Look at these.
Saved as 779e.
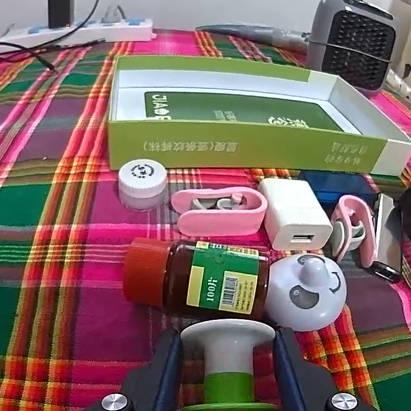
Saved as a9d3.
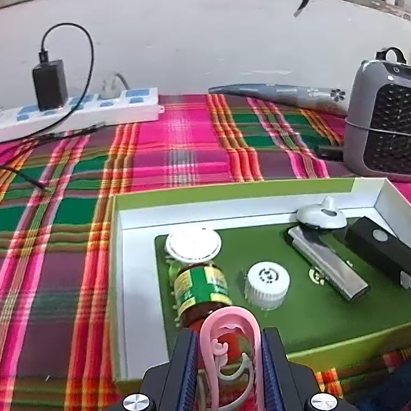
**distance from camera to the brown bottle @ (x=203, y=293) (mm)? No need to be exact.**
179 millimetres

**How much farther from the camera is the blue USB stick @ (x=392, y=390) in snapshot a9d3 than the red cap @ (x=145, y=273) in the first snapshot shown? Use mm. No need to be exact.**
36 millimetres

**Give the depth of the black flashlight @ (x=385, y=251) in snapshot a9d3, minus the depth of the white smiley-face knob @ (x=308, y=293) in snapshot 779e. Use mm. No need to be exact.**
92 millimetres

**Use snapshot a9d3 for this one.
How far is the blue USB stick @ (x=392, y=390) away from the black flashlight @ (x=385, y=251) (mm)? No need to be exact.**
108 millimetres

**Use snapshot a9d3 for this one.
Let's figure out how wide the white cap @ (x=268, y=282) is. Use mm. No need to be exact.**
27 millimetres

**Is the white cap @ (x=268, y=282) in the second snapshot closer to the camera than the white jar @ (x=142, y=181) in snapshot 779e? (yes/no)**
no

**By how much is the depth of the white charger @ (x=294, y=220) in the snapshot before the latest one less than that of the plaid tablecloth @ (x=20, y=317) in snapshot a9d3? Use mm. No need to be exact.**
27 millimetres

